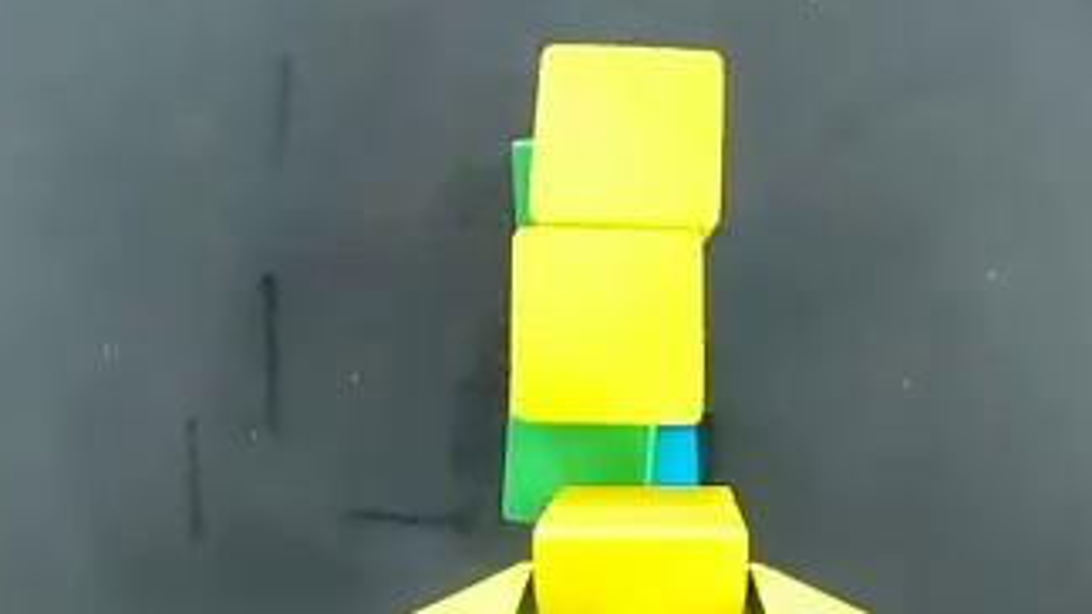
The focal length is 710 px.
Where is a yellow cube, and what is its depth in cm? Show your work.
Pixel: (631, 119)
Opposite edges: (532, 132), (721, 141)
Span in the image = sqrt((721 - 532)^2 + (141 - 132)^2) = 189 px
Actual span: about 3.1 cm
Depth = focal length * actual span / span in the image = 710 * 3.1 / 189 = 11.6 cm
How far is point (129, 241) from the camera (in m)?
0.198
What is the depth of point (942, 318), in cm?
19.9
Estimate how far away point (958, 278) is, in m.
0.200
